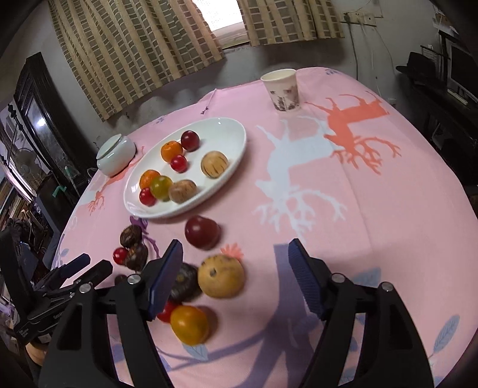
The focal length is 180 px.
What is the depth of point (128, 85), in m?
0.833
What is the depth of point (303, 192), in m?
0.210
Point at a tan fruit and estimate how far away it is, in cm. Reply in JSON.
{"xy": [221, 276], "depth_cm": 15.3}
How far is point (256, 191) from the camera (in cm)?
24.1
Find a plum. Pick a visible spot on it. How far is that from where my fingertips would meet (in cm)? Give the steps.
Where the fingertips would meet: at (238, 245), depth ≈ 12.9 cm
Plum: at (202, 232), depth ≈ 19.6 cm
Ahead = object depth - fingertip depth = 19.6 - 12.9 = 6.7 cm
Right of the fingertips ≈ -3.8 cm
Down from the fingertips ≈ 0.4 cm
Straight-line distance = √(ahead² + right² + down²) = √(6.7² + (-3.8)² + 0.4²) = 7.7 cm
